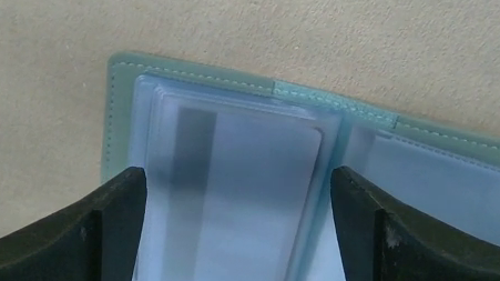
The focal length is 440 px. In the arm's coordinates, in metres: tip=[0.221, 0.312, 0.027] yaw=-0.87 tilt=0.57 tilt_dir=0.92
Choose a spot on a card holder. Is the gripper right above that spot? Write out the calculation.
Card holder: pixel (237, 149)
Going straight down, the gripper lands at: (240, 170)
Offset right in the image: about -0.001 m
Offset up in the image: about 0.008 m
Image right, in the arm's axes = (cos(yaw), sin(yaw)) = (cos(-0.87), sin(-0.87)) = (0.645, -0.764)
Image up, in the arm's axes = (-sin(yaw), cos(yaw)) = (0.764, 0.645)
Move = offset right * image right + offset up * image up = -0.001 * (0.645, -0.764) + 0.008 * (0.764, 0.645) = (0.005, 0.006) m
New position = tip + move = (0.221, 0.312) + (0.005, 0.006) = (0.226, 0.318) m
Length of the move = sqrt(0.005^2 + 0.006^2) = 0.008 m
Lined up (within 0.02 m)? 0.008 < 0.02, so yes
